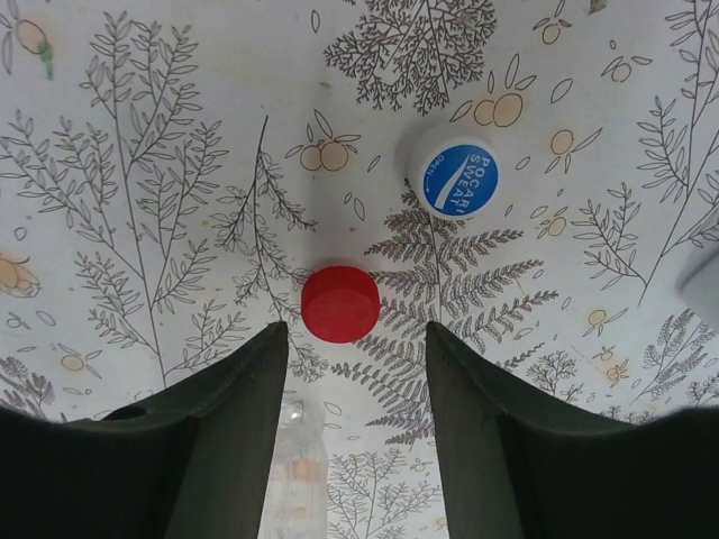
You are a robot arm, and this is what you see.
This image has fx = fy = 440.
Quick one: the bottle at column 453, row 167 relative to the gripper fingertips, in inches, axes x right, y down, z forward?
[1.2, -2.1, -0.4]

